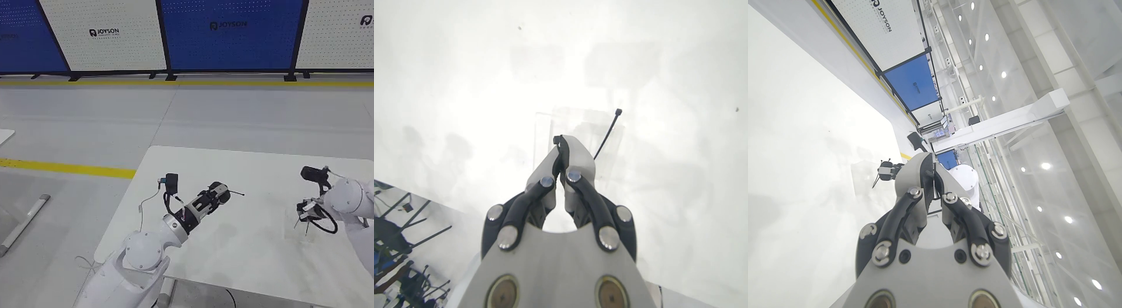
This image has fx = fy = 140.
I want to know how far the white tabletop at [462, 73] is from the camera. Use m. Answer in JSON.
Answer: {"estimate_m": 0.195}
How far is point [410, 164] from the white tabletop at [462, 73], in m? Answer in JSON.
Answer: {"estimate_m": 0.306}
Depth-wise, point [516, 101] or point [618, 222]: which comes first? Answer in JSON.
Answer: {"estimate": "point [618, 222]"}
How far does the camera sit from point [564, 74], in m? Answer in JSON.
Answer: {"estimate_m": 0.156}
